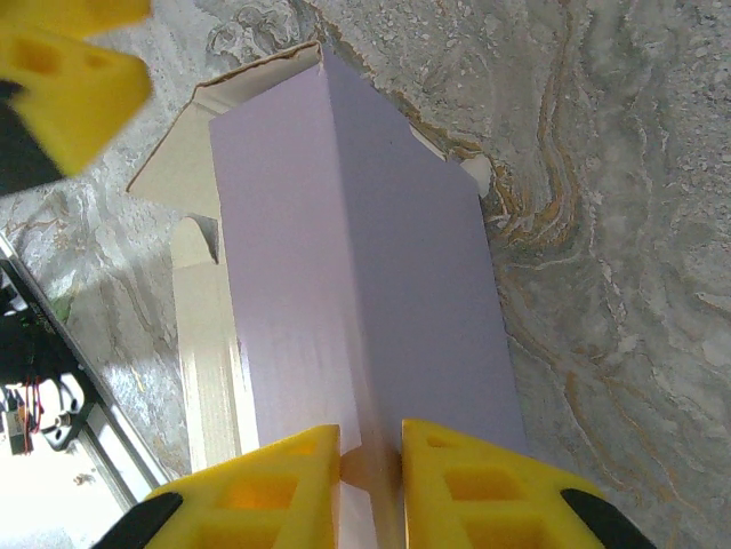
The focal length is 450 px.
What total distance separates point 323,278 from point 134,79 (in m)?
0.095

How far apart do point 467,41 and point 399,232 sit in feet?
0.530

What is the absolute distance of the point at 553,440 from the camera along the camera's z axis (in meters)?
0.204

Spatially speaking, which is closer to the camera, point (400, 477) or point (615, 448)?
point (400, 477)

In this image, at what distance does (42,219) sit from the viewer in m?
0.413

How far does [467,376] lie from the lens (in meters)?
0.146

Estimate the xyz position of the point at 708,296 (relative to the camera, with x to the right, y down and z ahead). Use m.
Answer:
(0.139, 0.009, 0.179)

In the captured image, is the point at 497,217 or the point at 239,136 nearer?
the point at 239,136

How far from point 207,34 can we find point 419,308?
29.8cm

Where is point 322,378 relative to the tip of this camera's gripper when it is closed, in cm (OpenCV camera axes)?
(-1.1, -1.3, 0.2)

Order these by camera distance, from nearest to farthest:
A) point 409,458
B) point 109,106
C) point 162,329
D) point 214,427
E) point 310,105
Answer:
point 409,458, point 310,105, point 109,106, point 214,427, point 162,329

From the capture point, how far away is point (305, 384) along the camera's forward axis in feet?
0.320

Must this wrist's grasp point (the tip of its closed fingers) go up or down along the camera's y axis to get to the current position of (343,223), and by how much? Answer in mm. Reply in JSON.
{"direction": "up", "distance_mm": 46}

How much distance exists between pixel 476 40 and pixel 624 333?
0.159 meters

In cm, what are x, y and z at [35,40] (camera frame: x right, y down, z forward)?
(-8.9, -6.3, 11.9)

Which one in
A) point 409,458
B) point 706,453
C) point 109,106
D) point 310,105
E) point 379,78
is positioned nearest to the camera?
point 409,458

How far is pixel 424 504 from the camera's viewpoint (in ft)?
0.202

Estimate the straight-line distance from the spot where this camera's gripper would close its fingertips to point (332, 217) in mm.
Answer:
49

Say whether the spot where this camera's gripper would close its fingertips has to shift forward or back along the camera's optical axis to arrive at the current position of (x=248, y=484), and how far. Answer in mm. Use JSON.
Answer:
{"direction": "back", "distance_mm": 22}

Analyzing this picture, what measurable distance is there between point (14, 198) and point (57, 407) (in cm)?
21.7

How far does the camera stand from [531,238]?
0.212m

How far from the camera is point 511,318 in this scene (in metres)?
0.215

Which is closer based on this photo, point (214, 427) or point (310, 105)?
point (310, 105)

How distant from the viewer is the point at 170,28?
33.7cm

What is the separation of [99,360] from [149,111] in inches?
8.09

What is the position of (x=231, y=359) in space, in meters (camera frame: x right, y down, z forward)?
(-0.090, 0.056, 0.296)

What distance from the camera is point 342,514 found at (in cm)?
8.9
